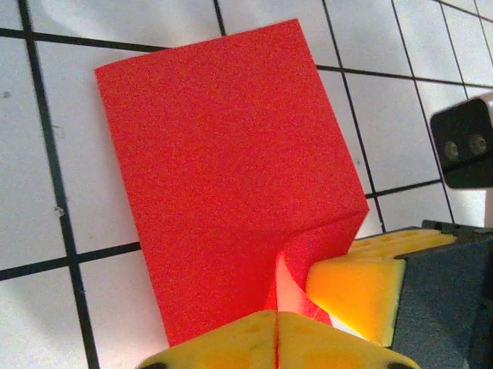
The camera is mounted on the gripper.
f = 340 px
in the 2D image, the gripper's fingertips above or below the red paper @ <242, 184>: below
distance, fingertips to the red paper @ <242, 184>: 7.1 centimeters
